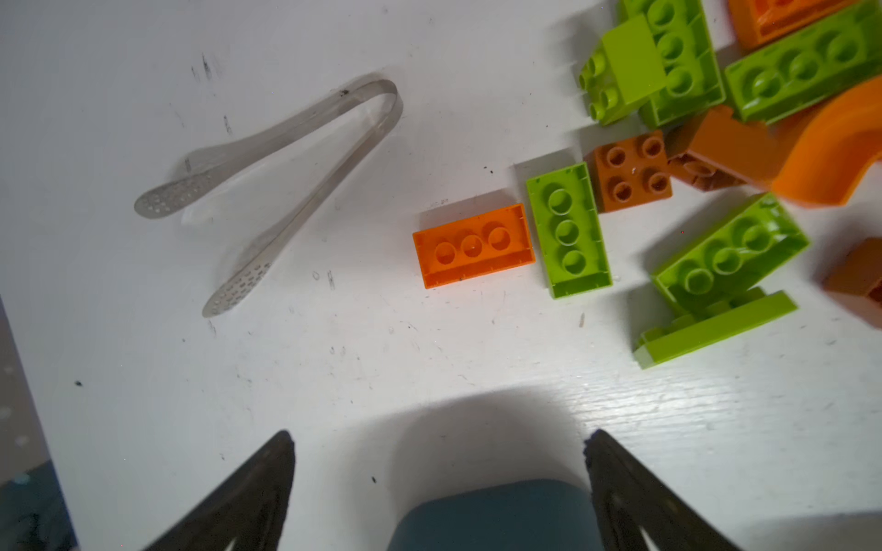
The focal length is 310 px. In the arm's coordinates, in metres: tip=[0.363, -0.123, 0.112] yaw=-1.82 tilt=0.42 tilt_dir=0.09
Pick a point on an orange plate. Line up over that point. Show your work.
Orange plate: pixel (479, 245)
Where the gripper would land: (460, 343)
Offset right in the image: about 0.011 m
Offset up in the image: about 0.057 m
Image right, in the arm's axes = (cos(yaw), sin(yaw)) = (cos(-1.82), sin(-1.82)) = (-0.247, -0.969)
Image up, in the arm's axes = (-sin(yaw), cos(yaw)) = (0.969, -0.247)
Move = offset right * image right + offset up * image up = 0.011 * (-0.247, -0.969) + 0.057 * (0.969, -0.247) = (0.053, -0.025) m
Target = tip + move = (0.363, -0.123) + (0.053, -0.025) = (0.416, -0.148) m
Distance to move = sqrt(0.053^2 + (-0.025)^2) = 0.059 m
Already lined up (within 0.02 m)? 0.059 >= 0.02, so no
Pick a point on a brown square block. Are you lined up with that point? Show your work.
Brown square block: pixel (629, 163)
Where the gripper would land: (460, 343)
Offset right in the image: about 0.085 m
Offset up in the image: about 0.095 m
Image right, in the arm's axes = (cos(yaw), sin(yaw)) = (cos(-1.82), sin(-1.82)) = (-0.247, -0.969)
Image up, in the arm's axes = (-sin(yaw), cos(yaw)) = (0.969, -0.247)
Move = offset right * image right + offset up * image up = 0.085 * (-0.247, -0.969) + 0.095 * (0.969, -0.247) = (0.071, -0.106) m
Target = tip + move = (0.363, -0.123) + (0.071, -0.106) = (0.434, -0.229) m
Distance to move = sqrt(0.071^2 + (-0.106)^2) = 0.128 m
Lined up (within 0.02 m)? 0.128 >= 0.02, so no
